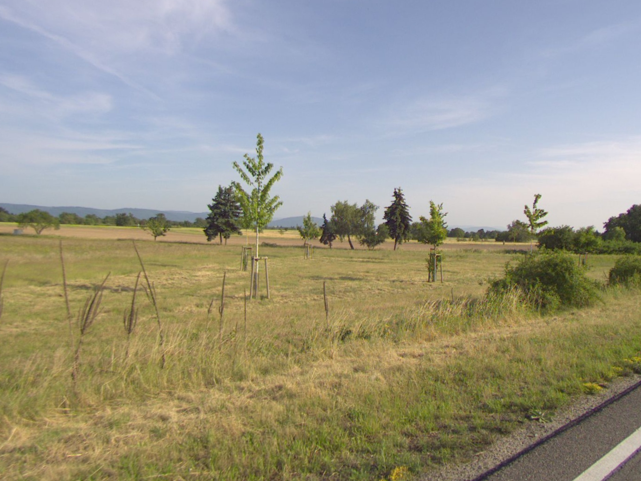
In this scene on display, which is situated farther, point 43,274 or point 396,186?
point 396,186

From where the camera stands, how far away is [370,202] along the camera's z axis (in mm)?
71416

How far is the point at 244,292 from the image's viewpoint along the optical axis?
17.8 m

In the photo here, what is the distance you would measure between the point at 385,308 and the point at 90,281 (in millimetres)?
12974

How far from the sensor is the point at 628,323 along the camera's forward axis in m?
8.60

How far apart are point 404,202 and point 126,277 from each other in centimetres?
5454

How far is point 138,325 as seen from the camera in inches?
440

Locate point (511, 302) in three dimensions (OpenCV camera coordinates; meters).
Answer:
(5.20, 1.63, 12.46)

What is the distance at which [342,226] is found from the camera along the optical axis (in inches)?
2820

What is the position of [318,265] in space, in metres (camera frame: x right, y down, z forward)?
(-0.15, 1.74, 33.14)

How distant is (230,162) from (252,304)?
16.3ft

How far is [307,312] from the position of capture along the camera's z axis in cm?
1416

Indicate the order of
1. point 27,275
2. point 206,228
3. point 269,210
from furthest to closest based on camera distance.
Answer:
point 206,228 > point 27,275 > point 269,210

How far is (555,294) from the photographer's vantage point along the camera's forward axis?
14134 millimetres

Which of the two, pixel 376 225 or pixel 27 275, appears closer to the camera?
pixel 27 275

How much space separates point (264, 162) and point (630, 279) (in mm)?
16631

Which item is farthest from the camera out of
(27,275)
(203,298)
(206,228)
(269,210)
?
(206,228)

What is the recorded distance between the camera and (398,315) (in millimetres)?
13898

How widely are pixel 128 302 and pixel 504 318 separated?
1096cm

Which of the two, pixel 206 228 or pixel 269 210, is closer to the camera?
pixel 269 210

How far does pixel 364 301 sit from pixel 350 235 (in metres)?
56.5

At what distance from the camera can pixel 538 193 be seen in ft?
98.5

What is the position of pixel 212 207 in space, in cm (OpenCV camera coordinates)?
(-1798, -528, 7758)
